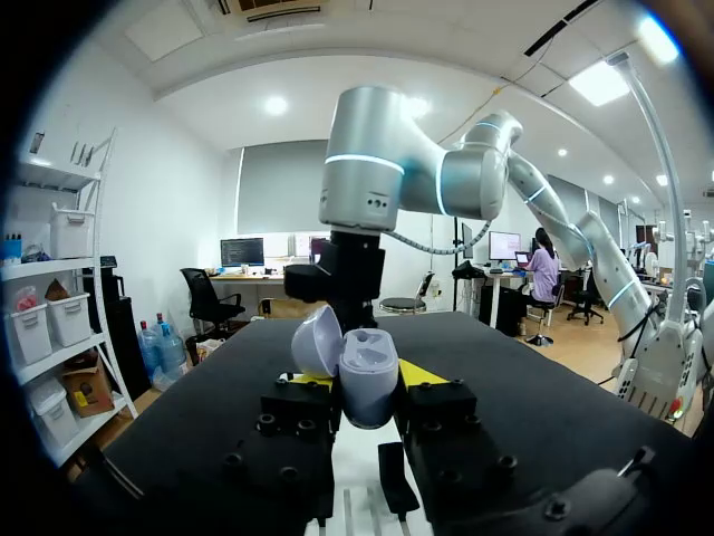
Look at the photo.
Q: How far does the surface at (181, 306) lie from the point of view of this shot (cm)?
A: 189.2 centimeters, roughly.
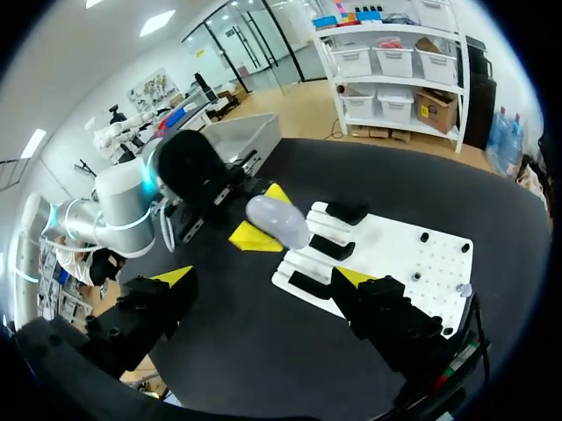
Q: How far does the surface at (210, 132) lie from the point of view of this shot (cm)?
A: 64.9 centimeters, roughly.
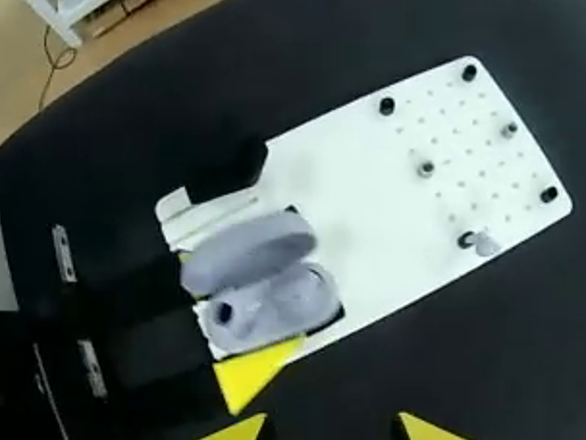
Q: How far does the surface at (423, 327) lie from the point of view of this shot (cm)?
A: 26.8 centimeters, roughly.
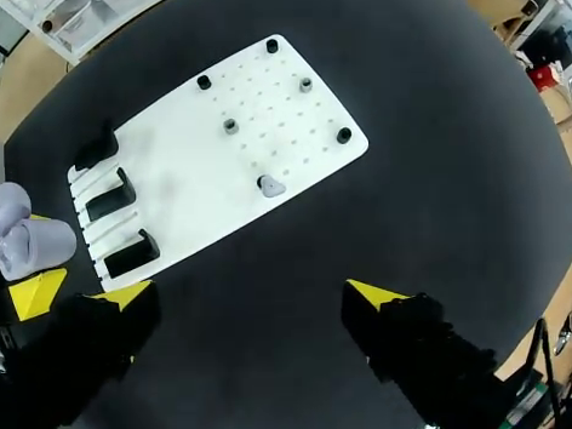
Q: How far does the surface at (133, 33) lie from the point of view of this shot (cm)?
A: 24.2 centimeters, roughly.
